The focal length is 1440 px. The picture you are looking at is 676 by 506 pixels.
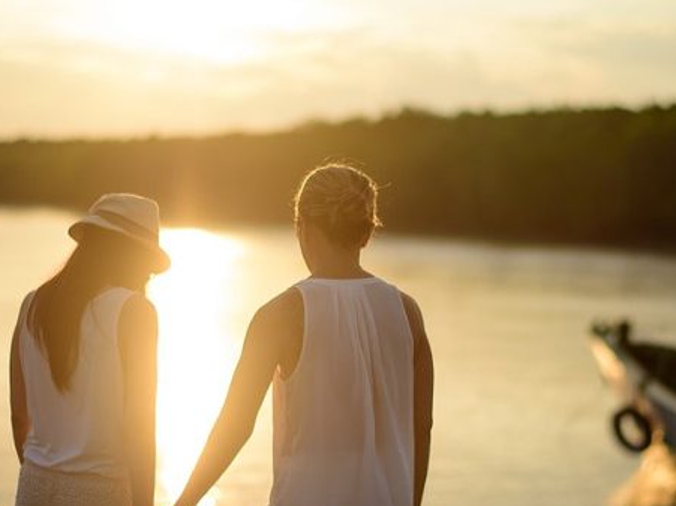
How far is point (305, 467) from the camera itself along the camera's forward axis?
14.1 ft

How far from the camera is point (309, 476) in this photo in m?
4.29

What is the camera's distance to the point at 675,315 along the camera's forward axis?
65.0 meters

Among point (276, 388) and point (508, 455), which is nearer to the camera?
point (276, 388)

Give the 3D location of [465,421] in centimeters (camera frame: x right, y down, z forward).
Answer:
(298, 395, 3377)

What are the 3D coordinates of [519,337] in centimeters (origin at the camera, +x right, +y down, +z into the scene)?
(676, 316, 5377)

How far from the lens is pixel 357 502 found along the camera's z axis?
431 cm

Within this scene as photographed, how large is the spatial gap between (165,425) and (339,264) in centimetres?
3125

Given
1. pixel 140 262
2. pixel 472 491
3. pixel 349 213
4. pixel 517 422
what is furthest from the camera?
pixel 517 422

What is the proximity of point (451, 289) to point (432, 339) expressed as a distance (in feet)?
82.9

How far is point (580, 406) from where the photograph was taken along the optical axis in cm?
3768

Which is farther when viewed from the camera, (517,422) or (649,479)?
(517,422)

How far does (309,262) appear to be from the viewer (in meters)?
4.39

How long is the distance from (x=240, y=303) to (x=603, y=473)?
44804mm

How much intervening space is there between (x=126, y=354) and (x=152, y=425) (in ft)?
0.90

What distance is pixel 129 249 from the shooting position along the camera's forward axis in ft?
16.6

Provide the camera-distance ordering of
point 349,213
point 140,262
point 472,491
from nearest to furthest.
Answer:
point 349,213, point 140,262, point 472,491

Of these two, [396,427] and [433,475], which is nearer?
[396,427]

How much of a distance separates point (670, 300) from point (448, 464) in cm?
4800

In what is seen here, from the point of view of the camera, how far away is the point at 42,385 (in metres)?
5.00

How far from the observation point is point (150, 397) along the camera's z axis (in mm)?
4942

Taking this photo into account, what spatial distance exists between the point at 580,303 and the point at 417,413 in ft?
222

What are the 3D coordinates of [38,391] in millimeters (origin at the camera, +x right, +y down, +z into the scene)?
(-1038, 480, 5008)
